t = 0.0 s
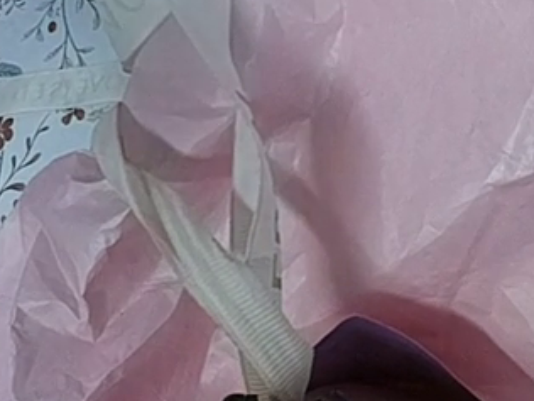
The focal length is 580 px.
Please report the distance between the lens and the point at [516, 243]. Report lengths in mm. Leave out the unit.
103
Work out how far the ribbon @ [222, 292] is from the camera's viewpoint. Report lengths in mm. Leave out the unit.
104
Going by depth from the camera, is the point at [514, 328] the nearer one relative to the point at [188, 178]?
yes
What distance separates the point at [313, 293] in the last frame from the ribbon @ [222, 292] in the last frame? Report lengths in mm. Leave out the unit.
39
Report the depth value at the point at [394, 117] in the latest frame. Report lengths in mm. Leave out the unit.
119
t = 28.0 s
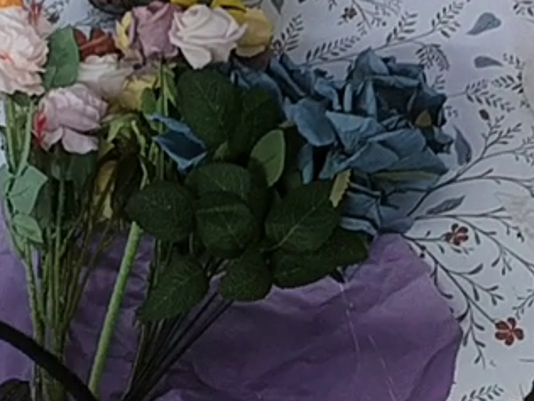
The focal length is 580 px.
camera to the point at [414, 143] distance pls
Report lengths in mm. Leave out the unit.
324
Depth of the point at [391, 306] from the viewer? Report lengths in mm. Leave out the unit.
372
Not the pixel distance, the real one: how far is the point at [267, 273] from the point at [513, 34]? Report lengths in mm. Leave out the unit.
280
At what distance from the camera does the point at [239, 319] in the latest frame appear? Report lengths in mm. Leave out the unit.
392
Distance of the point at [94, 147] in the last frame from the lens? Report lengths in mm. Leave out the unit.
395
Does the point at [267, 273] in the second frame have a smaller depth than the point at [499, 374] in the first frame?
no
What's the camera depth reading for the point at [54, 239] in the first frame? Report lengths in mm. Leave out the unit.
144
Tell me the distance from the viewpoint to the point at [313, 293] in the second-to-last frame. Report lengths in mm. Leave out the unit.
138
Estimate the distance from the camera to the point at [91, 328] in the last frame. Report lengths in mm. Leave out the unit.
411
